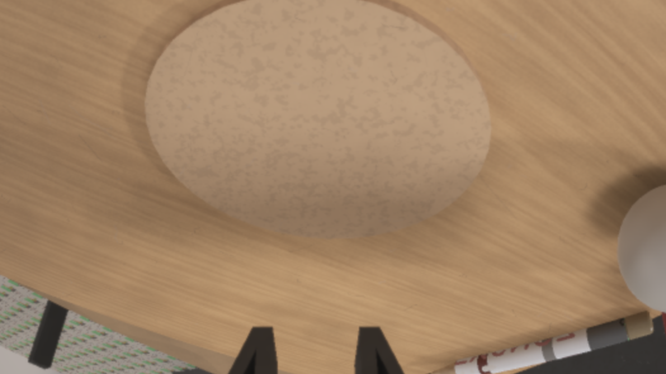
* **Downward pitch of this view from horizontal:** 38°
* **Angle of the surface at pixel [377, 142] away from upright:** 90°
